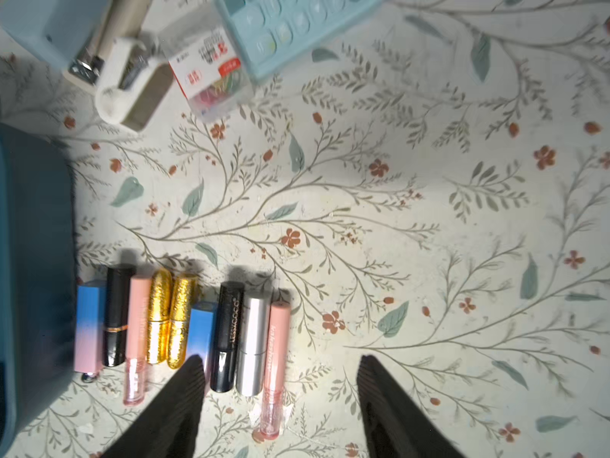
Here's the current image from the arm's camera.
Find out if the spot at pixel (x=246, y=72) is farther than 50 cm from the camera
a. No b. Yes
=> a.
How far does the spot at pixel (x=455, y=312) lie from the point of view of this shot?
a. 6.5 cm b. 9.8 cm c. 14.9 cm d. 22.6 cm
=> d.
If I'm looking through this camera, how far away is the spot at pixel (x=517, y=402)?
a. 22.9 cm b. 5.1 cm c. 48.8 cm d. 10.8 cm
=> a.
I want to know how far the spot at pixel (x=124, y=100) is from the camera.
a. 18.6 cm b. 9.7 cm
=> a.
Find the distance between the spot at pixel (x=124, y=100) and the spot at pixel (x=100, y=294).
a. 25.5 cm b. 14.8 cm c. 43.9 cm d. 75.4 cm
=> b.
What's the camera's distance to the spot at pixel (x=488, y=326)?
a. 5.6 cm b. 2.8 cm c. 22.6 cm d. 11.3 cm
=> c.
